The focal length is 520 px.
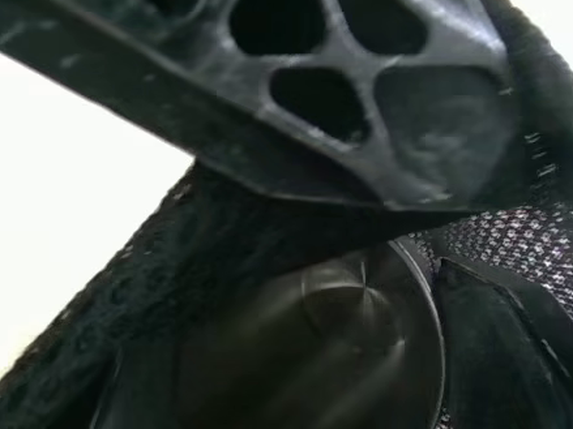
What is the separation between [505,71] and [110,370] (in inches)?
2.36

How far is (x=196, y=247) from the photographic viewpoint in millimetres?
63

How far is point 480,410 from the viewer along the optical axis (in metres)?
0.071

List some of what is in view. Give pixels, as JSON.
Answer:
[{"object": "metal cup", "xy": [308, 385]}]

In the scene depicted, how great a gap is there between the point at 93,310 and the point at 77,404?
0.011 meters

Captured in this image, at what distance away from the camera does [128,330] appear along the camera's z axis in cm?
6.5

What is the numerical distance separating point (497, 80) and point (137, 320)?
53mm

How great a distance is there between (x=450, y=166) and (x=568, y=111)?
0.017 meters

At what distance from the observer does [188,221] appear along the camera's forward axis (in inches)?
2.45

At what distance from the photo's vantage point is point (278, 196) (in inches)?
2.38

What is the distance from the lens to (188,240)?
6.3 cm

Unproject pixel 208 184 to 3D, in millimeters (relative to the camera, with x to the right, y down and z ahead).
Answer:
(-9, -3, 61)

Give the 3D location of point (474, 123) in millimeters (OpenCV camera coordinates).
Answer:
(22, -11, 61)

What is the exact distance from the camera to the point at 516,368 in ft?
0.215

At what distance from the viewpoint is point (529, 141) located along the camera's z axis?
0.064m
